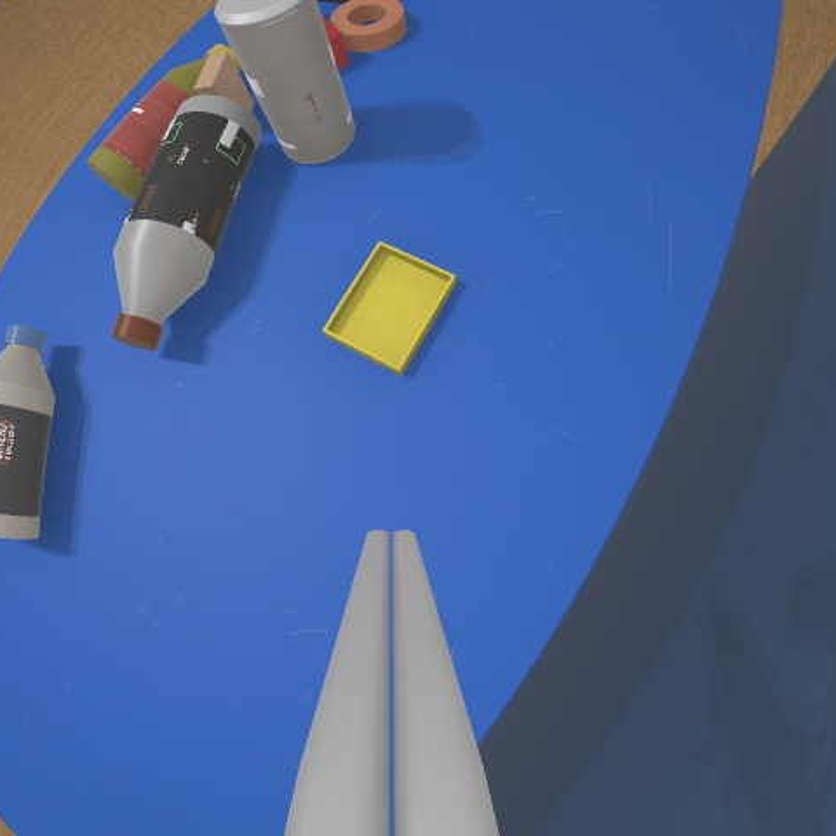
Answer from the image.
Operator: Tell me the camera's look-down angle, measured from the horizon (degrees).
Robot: About 79°
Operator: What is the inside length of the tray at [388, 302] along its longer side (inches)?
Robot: About 2.4 inches
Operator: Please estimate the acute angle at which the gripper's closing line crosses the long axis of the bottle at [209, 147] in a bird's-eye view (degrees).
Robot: About 78°
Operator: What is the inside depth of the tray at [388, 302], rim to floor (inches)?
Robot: About 0.3 inches
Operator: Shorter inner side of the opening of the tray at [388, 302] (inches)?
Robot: About 1.8 inches
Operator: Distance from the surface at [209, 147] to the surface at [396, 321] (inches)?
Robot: About 6.3 inches
